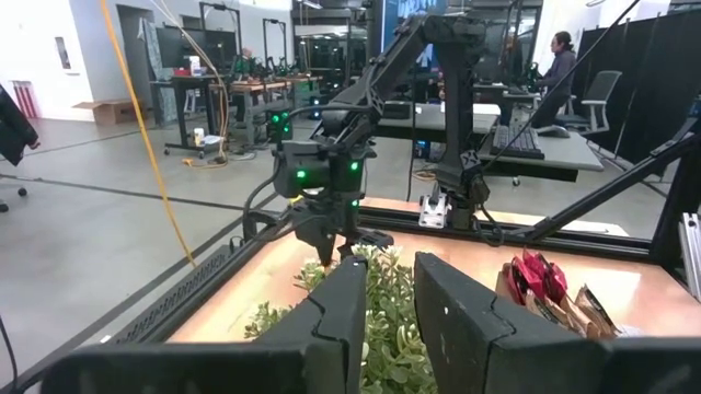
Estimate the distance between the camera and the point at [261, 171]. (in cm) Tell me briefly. Somewhere near 392 cm.
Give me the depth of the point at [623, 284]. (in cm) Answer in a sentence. I'd say 58 cm.
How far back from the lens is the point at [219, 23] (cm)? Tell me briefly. Maybe 498 cm.
